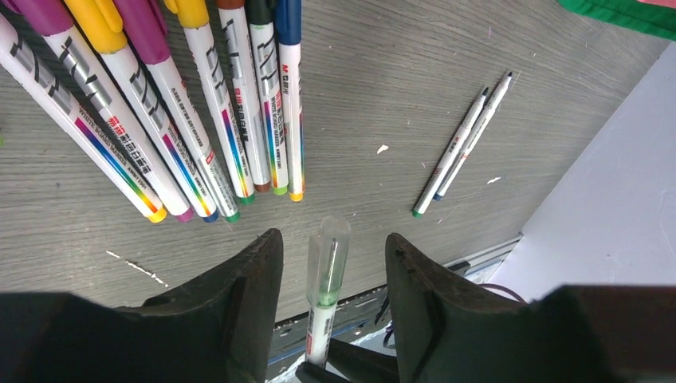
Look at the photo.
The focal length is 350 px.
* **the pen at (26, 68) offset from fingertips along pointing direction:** 2cm
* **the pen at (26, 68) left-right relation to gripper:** Left
